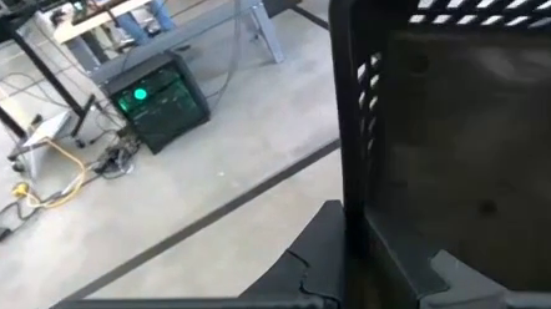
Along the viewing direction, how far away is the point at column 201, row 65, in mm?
3511

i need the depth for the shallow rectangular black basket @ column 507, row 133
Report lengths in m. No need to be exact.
0.14

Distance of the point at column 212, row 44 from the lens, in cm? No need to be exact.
370

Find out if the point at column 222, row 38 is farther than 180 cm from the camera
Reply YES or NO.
YES.

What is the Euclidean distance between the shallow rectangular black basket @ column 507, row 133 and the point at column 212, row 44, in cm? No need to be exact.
375

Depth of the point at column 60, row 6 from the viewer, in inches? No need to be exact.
117

